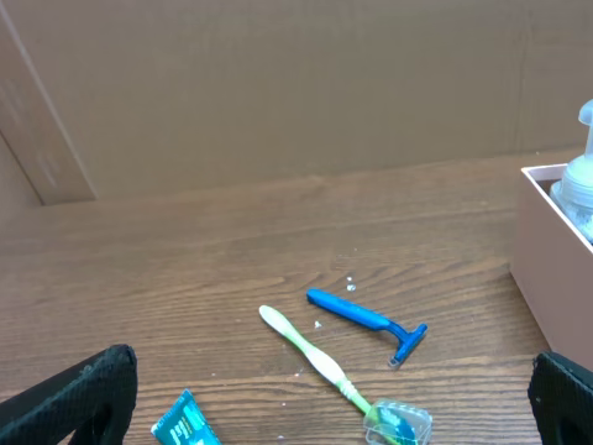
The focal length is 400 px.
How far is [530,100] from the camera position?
1.740 ft

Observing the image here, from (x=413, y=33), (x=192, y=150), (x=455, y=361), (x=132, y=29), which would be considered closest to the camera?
(x=455, y=361)

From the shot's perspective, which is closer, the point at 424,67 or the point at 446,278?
the point at 446,278

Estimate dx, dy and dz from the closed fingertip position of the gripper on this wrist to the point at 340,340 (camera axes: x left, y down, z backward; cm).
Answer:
(-2.7, 6.2, -22.8)

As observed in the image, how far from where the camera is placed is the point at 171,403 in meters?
0.30

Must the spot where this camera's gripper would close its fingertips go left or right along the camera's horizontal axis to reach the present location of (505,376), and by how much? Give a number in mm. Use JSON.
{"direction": "right", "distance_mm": 135}

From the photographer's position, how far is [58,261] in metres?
0.54

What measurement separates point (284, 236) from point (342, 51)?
10.17 inches

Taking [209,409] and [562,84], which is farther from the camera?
[562,84]

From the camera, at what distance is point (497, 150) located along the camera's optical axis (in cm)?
57.3

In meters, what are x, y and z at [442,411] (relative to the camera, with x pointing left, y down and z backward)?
(-0.095, 0.123, -0.251)

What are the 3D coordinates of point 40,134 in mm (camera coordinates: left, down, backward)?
(383, -133, -643)

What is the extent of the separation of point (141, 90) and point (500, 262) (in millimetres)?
519

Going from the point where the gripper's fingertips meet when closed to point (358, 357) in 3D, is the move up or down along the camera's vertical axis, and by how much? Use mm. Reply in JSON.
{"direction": "down", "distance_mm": 70}

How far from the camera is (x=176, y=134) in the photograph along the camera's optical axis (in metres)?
0.62

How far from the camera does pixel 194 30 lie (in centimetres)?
53.5

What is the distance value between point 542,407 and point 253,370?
0.844 feet

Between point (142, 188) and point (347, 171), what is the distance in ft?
1.09

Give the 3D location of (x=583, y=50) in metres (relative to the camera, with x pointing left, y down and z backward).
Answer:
(-0.379, -0.229, -0.490)

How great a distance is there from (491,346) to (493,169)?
0.33 meters

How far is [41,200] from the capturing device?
710 mm

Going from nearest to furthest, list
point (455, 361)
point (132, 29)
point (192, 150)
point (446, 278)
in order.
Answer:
1. point (455, 361)
2. point (446, 278)
3. point (132, 29)
4. point (192, 150)

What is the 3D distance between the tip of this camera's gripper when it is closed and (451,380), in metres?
0.21

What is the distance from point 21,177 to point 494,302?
2.394 ft

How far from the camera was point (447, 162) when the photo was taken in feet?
1.90

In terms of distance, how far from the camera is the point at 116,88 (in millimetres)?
590

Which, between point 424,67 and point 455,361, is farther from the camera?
point 424,67
